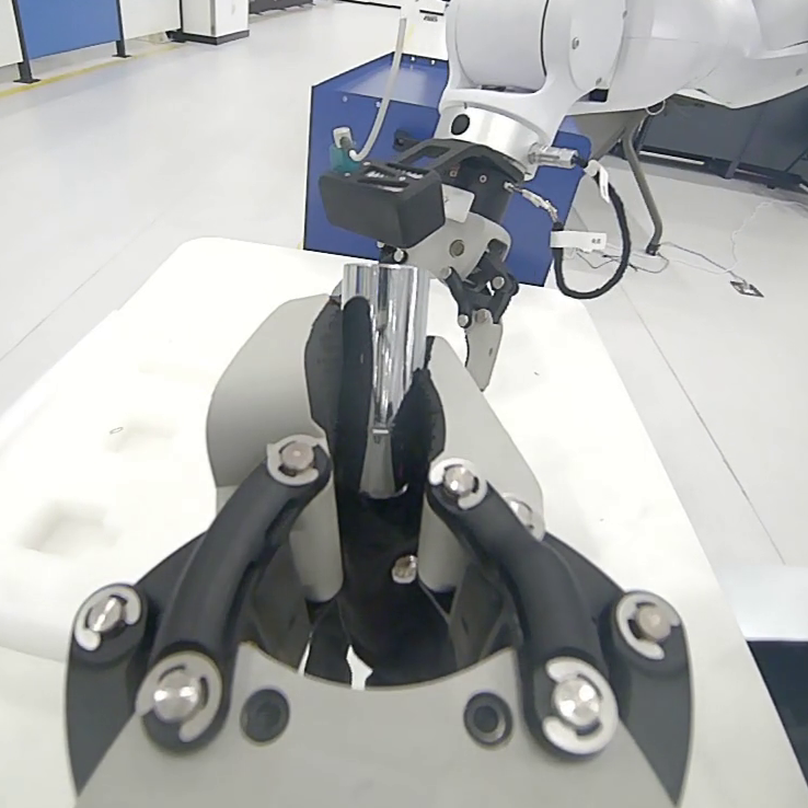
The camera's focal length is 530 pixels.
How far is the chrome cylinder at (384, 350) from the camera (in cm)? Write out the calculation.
True size ≈ 5.1 cm
Opposite edges: (384, 264), (384, 496)
Size in pixels = 496 - 264 = 232 px
Distance from the camera = focal length * true size / size in pixels = 530 * 5.1 / 232 = 11.7 cm
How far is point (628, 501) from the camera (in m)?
0.46
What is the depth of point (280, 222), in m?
2.30
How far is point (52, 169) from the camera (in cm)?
246.9
